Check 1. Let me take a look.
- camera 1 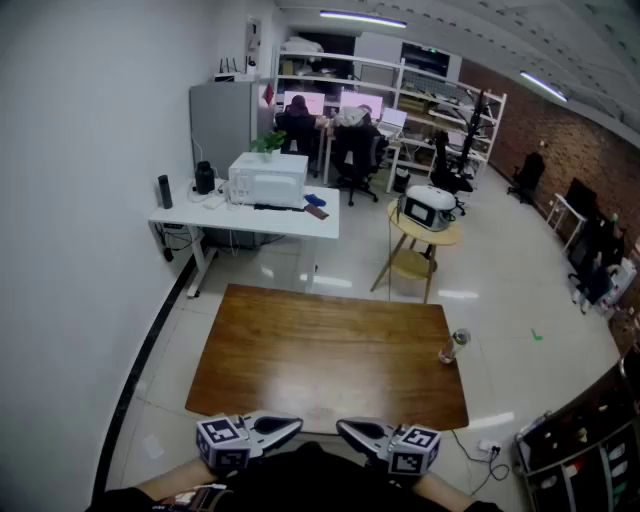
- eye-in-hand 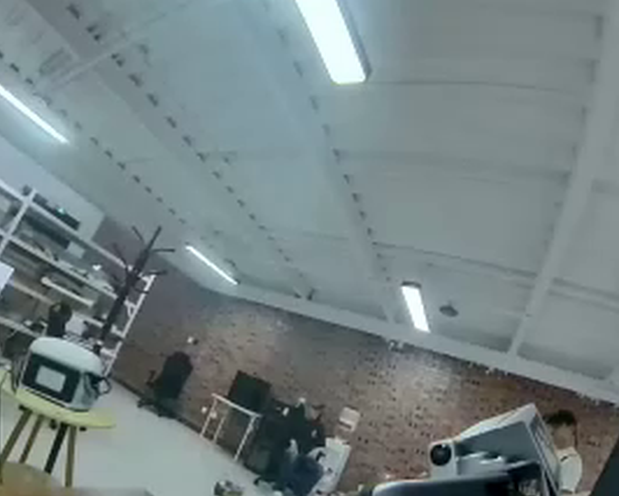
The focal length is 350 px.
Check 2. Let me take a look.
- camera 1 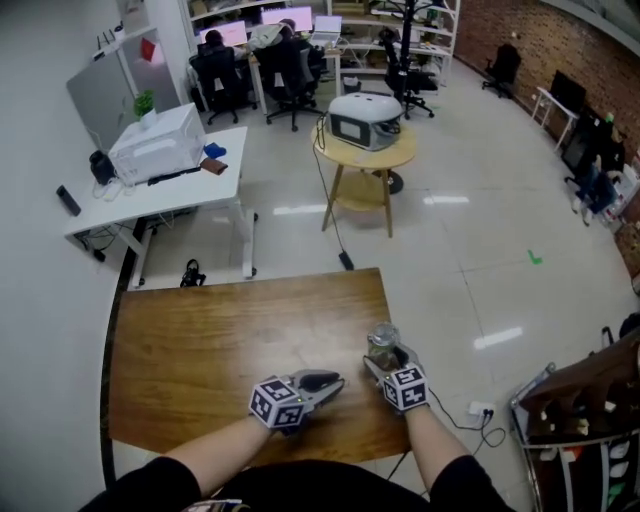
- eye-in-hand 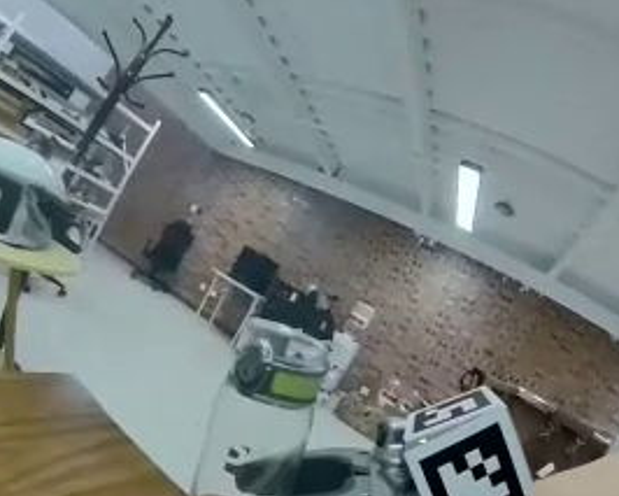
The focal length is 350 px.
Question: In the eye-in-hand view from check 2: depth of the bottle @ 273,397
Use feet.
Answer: Approx. 0.7 feet.

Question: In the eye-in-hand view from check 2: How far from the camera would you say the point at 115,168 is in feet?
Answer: Approx. 13.4 feet.

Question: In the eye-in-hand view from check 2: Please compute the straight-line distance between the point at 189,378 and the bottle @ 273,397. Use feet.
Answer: Approx. 8.9 feet.

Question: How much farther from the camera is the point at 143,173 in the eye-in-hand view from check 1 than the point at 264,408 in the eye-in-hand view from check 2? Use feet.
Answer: 13.2 feet.

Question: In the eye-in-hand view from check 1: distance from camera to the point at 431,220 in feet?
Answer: Approx. 9.6 feet.

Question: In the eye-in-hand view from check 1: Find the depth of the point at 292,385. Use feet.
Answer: Approx. 15.6 feet.

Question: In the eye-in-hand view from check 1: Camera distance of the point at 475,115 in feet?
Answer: Approx. 6.4 feet.

